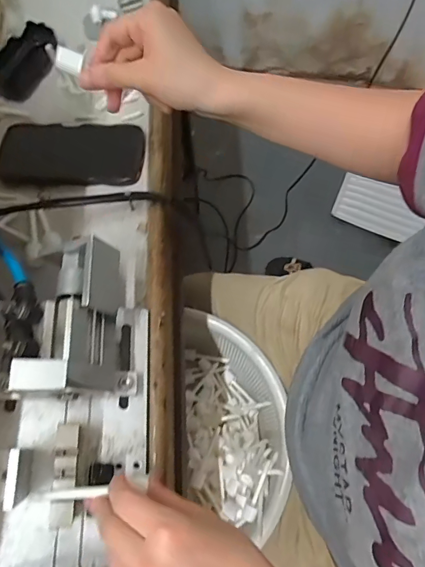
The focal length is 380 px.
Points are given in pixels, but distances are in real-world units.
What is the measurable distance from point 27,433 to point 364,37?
1.379 meters

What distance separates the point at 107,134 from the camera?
0.484 meters

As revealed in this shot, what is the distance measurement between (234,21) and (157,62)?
1.202 meters

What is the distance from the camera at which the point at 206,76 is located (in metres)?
0.328

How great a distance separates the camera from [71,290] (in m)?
0.320

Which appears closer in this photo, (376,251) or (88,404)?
(88,404)

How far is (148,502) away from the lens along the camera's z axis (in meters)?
0.234

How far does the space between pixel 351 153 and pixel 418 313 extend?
0.196 m

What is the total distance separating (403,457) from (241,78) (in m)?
0.305

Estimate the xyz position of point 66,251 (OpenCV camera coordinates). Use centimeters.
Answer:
(-12.5, -2.6, 33.3)

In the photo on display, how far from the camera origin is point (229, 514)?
19.14 inches

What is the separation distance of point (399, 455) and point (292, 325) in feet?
1.057

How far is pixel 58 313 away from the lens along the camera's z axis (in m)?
0.294

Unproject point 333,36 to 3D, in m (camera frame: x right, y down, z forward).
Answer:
(0.376, -0.764, 1.222)

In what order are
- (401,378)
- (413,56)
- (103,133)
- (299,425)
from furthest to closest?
(413,56) → (103,133) → (299,425) → (401,378)

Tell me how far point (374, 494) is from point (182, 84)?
0.331 metres

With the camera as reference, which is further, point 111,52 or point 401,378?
point 111,52

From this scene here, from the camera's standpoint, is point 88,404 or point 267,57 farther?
point 267,57

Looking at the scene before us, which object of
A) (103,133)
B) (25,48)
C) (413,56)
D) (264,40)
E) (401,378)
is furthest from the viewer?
(264,40)

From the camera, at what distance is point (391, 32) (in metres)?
1.147

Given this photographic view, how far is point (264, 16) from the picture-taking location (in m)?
1.246

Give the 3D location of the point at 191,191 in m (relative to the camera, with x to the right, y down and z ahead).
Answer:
(-0.058, -0.249, 1.066)

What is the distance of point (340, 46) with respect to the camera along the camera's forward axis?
49.23 inches
